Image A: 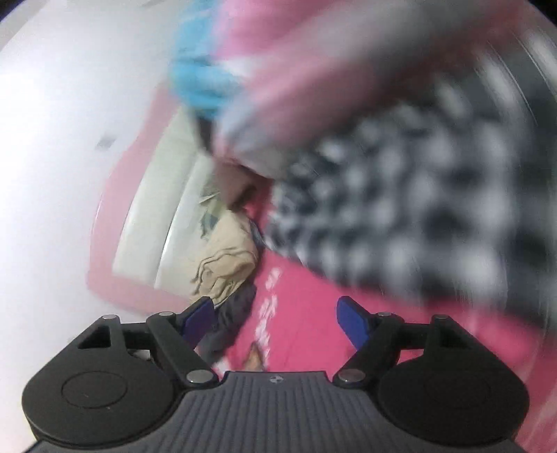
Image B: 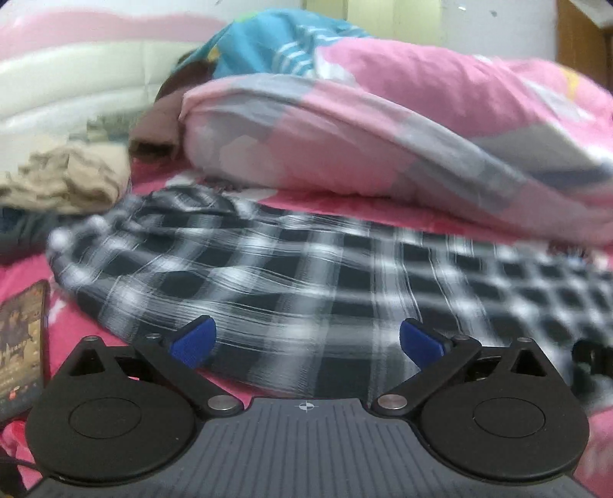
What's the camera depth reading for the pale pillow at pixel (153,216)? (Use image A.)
The estimated depth of the pale pillow at pixel (153,216) from the camera is 953 millimeters.

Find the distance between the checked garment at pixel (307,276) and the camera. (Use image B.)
The camera sees the checked garment at pixel (307,276) at a depth of 233 millimeters.

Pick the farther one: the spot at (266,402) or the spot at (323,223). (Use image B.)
Comparing the spot at (266,402) with the spot at (323,223), the object at greater depth is the spot at (323,223).

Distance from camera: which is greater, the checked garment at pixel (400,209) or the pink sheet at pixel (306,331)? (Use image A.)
Of the two, the checked garment at pixel (400,209) and the pink sheet at pixel (306,331), the farther is the pink sheet.

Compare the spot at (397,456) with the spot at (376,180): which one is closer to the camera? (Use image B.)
In the comparison between the spot at (397,456) and the spot at (376,180), the closer to the camera is the spot at (397,456).

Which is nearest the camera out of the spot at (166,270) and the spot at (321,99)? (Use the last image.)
Looking at the spot at (166,270) and the spot at (321,99), what sits nearer the lens is the spot at (166,270).

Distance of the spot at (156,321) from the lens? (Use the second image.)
The distance between the lens and the spot at (156,321) is 173 millimeters.

